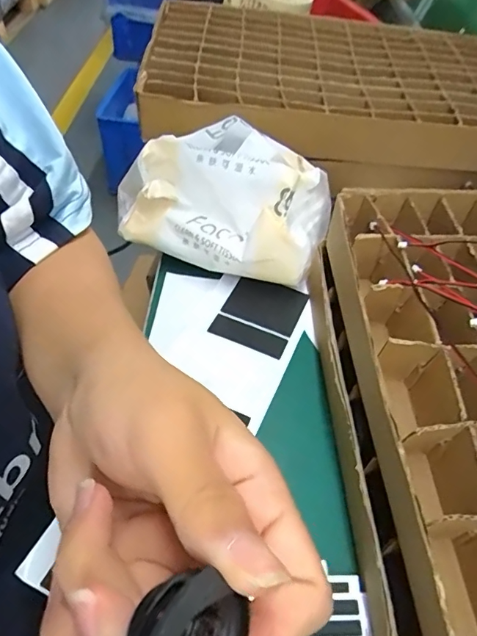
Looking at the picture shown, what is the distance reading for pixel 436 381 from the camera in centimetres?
24.7

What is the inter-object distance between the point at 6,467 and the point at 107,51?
1992 millimetres

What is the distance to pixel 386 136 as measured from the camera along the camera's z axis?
42.5cm

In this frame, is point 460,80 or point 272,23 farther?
point 272,23

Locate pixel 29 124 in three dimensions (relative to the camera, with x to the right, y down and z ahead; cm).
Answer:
(-11.8, -10.9, 25.9)

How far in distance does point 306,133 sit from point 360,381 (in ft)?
0.866

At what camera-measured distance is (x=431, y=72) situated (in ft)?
1.605

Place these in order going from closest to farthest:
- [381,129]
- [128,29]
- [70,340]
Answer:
[70,340] < [381,129] < [128,29]

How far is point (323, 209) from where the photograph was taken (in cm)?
38.2

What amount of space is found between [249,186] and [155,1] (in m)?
1.624

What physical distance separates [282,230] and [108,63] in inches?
73.84

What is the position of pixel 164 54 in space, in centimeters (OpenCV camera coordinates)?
(-7.3, -26.1, 45.7)

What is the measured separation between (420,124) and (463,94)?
0.338ft

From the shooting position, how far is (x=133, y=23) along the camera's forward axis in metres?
1.657

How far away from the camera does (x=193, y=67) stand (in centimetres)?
44.0

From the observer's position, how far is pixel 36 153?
267 mm

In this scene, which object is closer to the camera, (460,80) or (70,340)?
(70,340)

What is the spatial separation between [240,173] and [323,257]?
0.287 ft

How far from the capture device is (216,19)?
531mm

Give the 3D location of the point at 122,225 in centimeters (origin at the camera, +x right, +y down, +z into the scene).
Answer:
(-9.7, -7.8, 38.5)

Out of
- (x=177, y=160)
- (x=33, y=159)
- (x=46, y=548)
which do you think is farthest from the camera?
(x=177, y=160)

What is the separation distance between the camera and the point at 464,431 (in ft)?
0.706

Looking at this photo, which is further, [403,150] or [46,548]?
[403,150]
